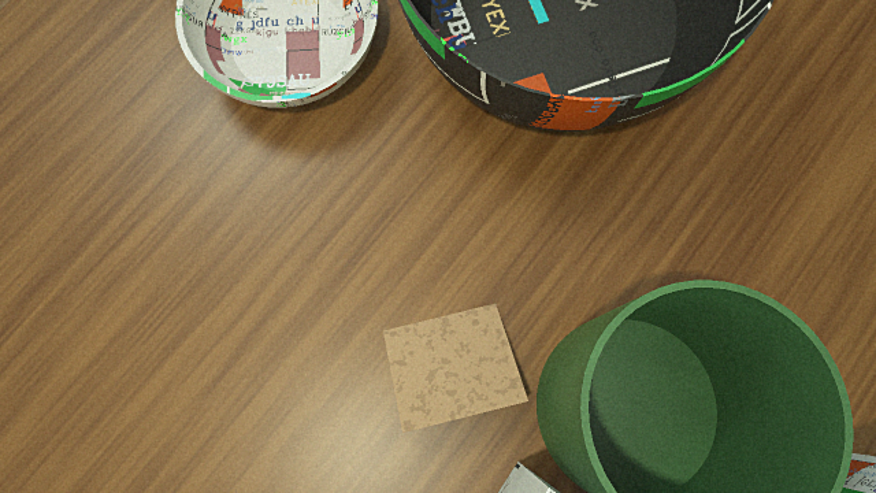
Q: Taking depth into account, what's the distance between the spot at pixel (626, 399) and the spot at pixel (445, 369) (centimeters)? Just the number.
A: 8.4
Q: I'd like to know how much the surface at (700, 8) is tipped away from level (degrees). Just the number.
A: 67
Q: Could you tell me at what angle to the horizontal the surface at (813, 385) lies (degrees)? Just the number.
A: 90
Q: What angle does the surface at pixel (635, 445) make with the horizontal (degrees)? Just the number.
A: 0
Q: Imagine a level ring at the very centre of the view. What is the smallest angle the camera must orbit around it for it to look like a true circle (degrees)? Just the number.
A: 13
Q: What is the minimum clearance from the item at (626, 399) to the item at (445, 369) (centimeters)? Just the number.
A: 0.7
